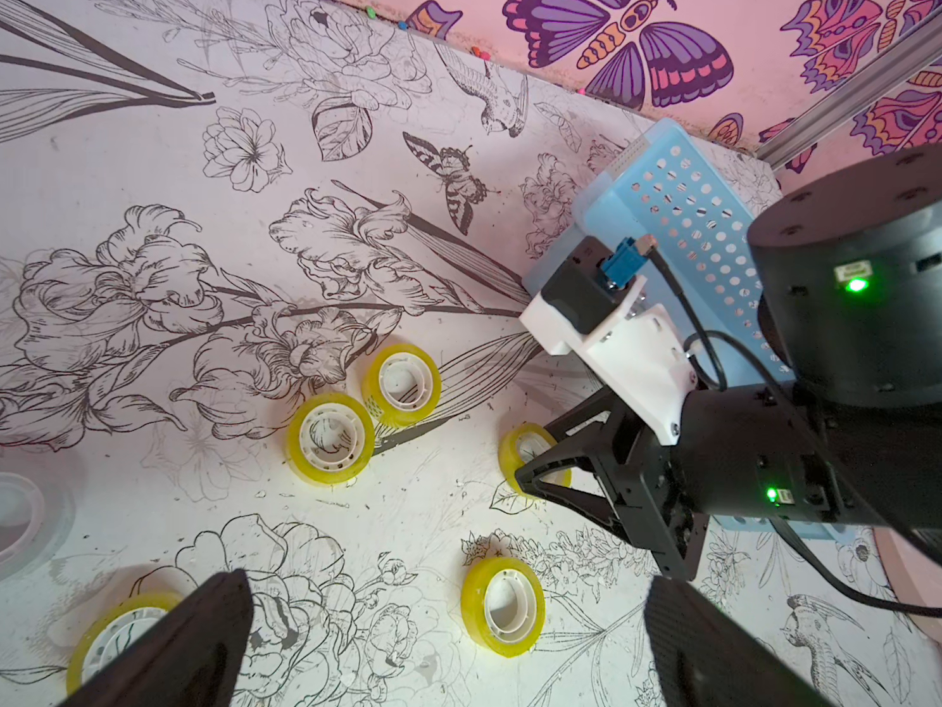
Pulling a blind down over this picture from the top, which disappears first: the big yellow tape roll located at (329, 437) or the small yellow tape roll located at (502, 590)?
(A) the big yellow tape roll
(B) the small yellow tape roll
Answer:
A
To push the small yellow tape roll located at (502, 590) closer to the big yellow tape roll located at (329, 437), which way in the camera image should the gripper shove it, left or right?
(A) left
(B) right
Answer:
A
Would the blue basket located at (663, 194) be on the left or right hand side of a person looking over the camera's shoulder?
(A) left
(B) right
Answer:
B
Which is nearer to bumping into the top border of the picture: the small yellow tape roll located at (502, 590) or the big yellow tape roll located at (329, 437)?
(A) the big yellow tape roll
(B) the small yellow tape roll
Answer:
A
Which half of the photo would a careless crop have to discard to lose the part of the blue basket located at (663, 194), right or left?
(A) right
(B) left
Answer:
A
